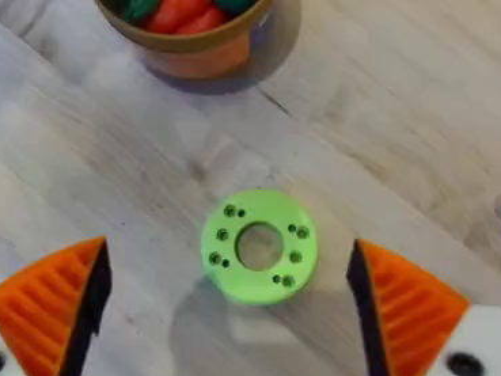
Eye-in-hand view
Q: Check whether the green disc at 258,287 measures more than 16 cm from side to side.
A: Nope.
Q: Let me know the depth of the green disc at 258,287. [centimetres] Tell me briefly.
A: 37 cm from the camera.
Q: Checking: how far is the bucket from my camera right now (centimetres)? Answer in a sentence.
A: Its depth is about 35 cm.
